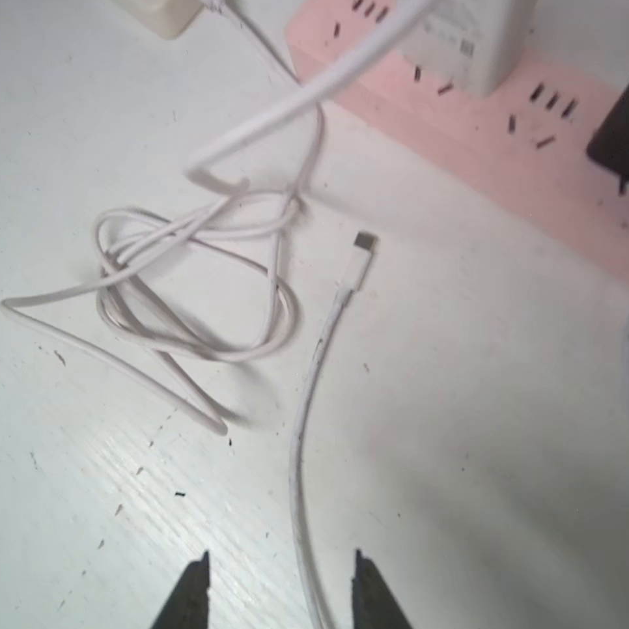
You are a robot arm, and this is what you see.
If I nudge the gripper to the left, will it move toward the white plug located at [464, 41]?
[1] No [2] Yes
[1] No
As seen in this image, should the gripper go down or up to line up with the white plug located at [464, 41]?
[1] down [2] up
[2] up
